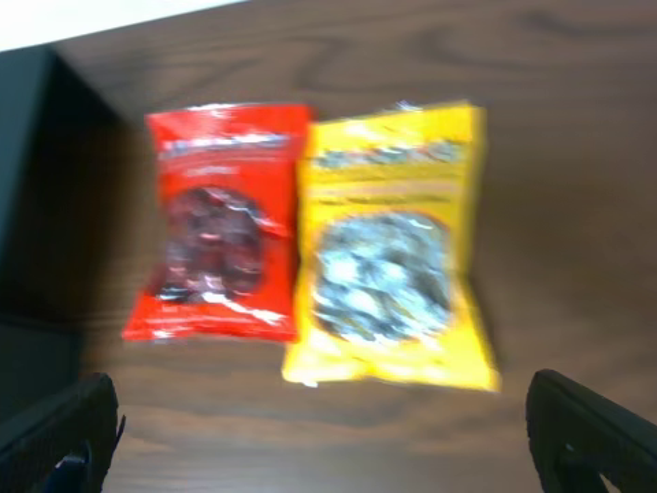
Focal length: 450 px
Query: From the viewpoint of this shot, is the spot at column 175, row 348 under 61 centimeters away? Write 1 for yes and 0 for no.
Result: 1
